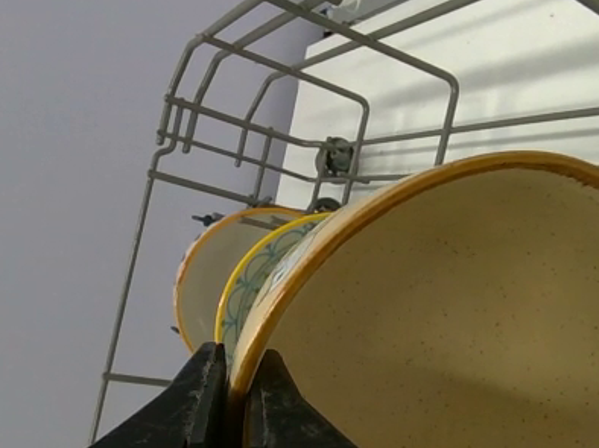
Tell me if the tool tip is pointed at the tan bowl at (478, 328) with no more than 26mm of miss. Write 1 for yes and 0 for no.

0

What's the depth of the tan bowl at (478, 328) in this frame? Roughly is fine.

163mm

